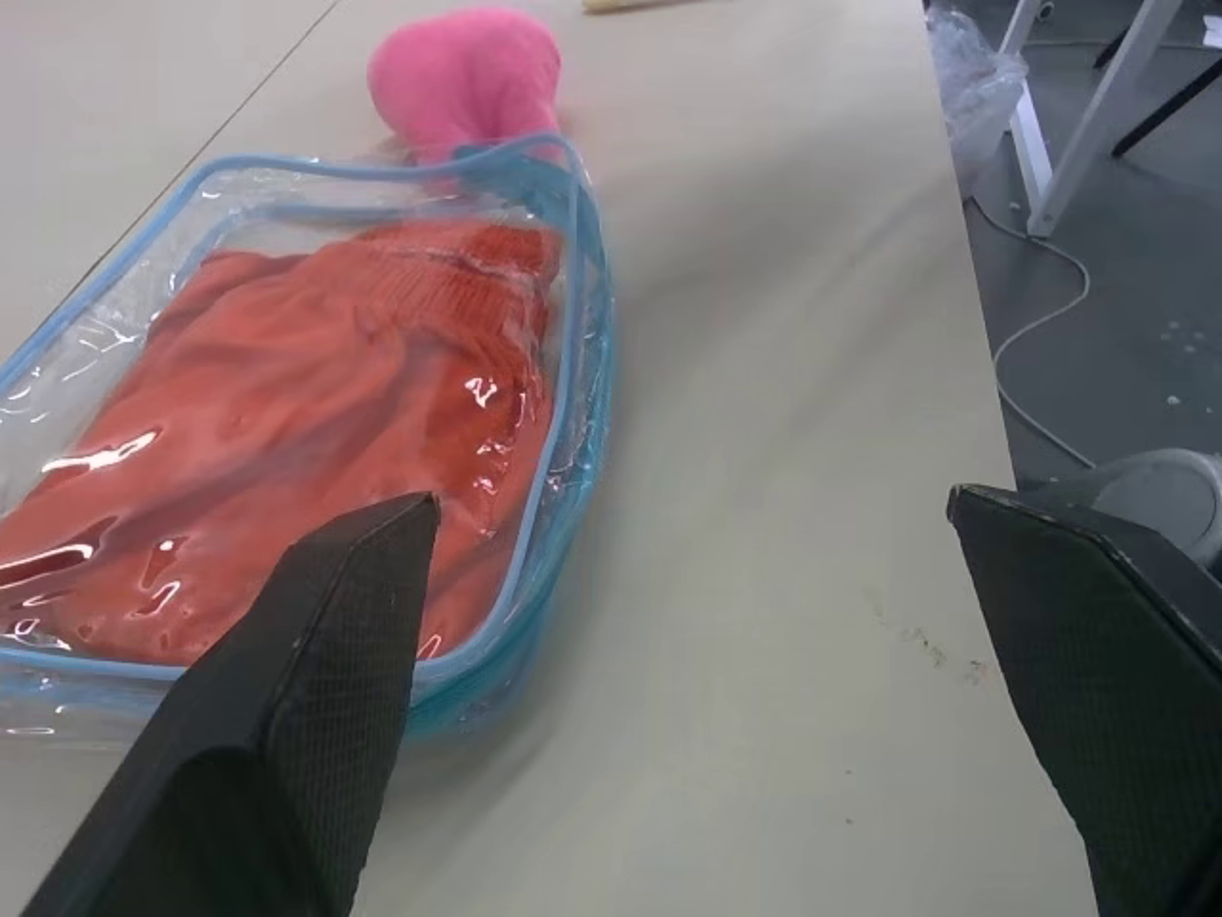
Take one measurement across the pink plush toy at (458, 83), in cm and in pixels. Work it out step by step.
Actual span: about 9.6 cm
Opposite edges: (376, 107), (558, 55)
Apparent span = sqrt((558 - 376)^2 + (107 - 55)^2) = 189 px
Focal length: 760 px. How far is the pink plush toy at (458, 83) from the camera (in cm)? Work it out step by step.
Distance from the camera = focal length * actual span / apparent span = 760 * 9.6 / 189 = 38.6 cm
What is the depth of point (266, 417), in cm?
22.8
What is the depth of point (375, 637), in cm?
7.6
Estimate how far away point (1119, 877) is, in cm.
6.8
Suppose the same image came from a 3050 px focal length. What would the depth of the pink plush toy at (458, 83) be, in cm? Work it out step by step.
Distance from the camera = focal length * actual span / apparent span = 3050 * 9.6 / 189 = 154.9 cm
